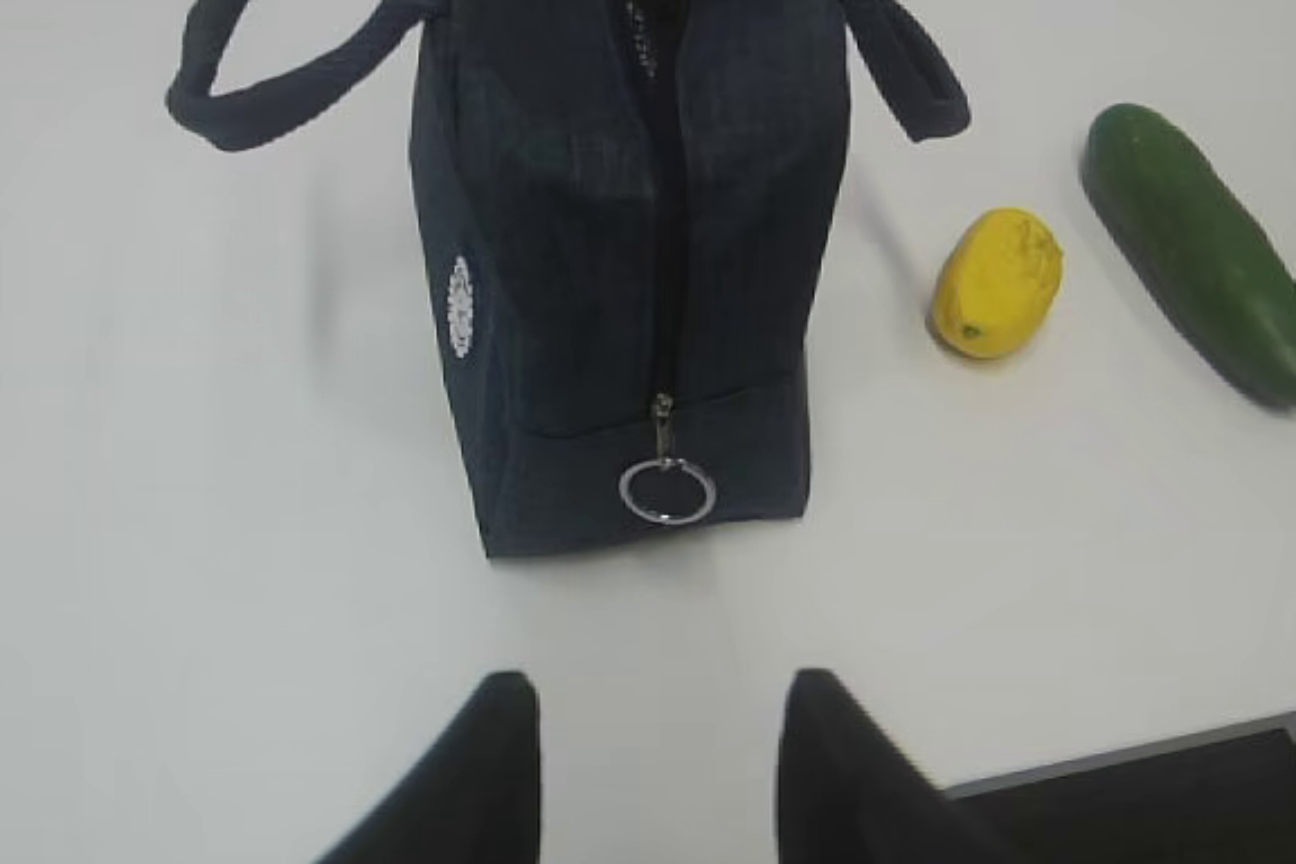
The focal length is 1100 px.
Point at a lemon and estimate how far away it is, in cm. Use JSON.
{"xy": [997, 286], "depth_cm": 48.3}
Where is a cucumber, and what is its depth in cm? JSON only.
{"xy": [1207, 253], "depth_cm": 50.2}
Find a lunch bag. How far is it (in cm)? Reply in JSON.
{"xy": [628, 226], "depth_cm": 30.7}
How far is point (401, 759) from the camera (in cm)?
39.3
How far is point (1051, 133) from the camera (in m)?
0.595
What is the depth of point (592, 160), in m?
0.301
